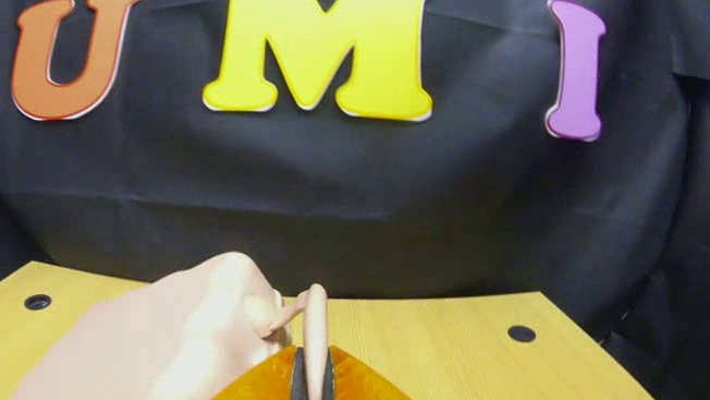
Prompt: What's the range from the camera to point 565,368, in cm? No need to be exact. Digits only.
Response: 39

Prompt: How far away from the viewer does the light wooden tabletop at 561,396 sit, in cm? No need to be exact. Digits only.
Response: 33

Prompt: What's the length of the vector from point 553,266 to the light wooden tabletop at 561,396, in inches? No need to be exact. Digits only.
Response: 12

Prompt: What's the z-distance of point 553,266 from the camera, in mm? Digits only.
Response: 584

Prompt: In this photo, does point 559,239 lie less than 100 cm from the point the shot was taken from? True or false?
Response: true

